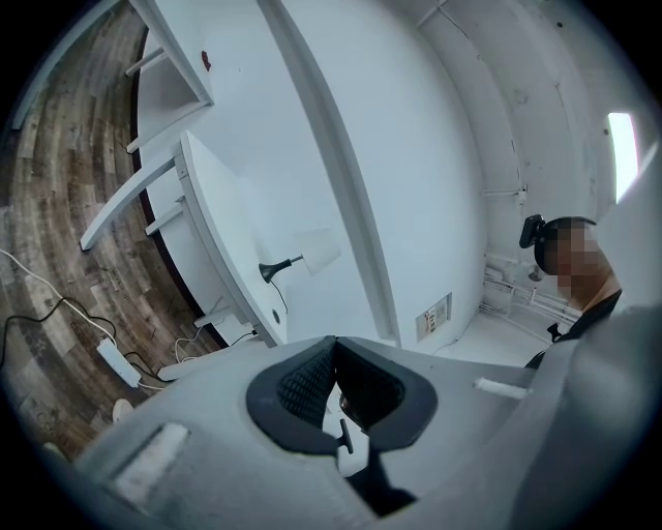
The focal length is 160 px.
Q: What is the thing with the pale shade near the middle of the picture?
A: A small table lamp
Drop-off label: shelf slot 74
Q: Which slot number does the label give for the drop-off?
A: Slot 74
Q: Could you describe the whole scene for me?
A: The view is wide, round and turned on its side, with a dark gripper at the bottom centre. White furniture stands against a white wall, above a brown wood-look floor with cables and a white power strip on it. At the right, a person with a blurred face wears a black device on their head, and a bright light shines near the edge.
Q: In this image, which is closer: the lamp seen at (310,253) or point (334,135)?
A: The lamp seen at (310,253).
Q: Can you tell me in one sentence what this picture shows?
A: It is a sideways fisheye view past a black gripper into a white-walled room with a white table, a small lamp, a wood-look floor and a person wearing a head-mounted device.
